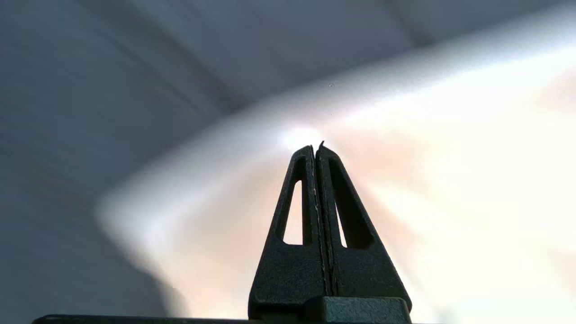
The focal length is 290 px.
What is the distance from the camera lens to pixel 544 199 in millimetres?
186

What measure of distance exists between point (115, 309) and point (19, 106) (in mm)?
110

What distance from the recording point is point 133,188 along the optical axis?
0.145m

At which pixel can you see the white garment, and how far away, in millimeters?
(450, 158), 172 millimeters

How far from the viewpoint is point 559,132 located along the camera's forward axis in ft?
0.618

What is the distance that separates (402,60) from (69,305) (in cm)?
21.8

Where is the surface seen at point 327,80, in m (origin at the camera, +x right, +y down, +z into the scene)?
(0.021, -0.047, 0.160)

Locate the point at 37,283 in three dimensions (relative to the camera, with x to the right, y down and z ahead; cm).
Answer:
(-12.4, 5.8, 14.3)

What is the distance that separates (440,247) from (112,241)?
0.182 metres

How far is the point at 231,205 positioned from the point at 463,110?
146 mm

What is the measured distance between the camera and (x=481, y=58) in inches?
6.87

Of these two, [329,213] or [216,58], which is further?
[216,58]

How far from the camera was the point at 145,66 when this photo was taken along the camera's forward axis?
0.479ft

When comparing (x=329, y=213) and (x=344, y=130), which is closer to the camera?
(x=329, y=213)

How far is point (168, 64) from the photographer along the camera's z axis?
0.148 meters

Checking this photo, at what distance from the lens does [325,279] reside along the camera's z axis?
7.4cm

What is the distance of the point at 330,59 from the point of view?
0.529 feet

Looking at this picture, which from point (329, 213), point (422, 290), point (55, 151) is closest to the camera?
point (329, 213)
